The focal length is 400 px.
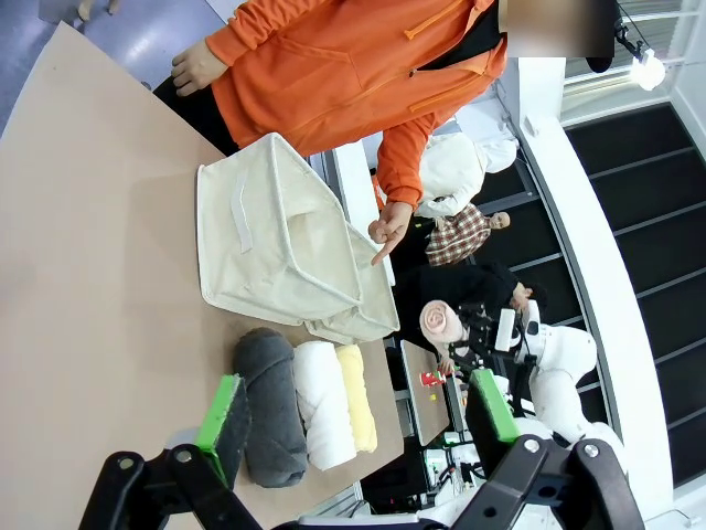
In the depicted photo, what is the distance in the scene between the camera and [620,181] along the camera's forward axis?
376.5 cm

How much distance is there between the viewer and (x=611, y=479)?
0.07m

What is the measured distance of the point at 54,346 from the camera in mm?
269

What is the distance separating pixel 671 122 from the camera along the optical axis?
11.748ft

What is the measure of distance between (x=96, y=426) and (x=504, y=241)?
15.198 ft

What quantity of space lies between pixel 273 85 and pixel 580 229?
164.61 inches

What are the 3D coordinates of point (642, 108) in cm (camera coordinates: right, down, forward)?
(367.7, -205.4, 380.5)

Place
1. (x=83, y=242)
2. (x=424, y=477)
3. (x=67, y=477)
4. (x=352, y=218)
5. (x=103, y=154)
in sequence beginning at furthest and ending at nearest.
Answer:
(x=424, y=477) > (x=352, y=218) > (x=103, y=154) > (x=83, y=242) > (x=67, y=477)

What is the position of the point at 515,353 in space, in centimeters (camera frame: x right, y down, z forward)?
(32.0, 16.1, 72.5)

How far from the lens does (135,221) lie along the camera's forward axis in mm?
411

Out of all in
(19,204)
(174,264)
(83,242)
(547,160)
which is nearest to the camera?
(19,204)

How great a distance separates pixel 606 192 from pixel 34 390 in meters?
4.85

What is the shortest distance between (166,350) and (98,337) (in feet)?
0.30

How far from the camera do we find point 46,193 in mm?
295

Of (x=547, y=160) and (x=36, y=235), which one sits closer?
(x=36, y=235)

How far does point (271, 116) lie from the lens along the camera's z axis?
671mm

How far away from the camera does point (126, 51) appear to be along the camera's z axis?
140.0 cm

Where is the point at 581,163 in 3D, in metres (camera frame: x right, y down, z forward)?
(2.697, -1.257, 4.042)

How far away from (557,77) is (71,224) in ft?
14.17

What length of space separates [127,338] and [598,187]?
475.7 cm

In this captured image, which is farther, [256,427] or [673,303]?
[673,303]

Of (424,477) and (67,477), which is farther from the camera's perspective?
(424,477)

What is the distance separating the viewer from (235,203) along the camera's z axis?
0.51 m
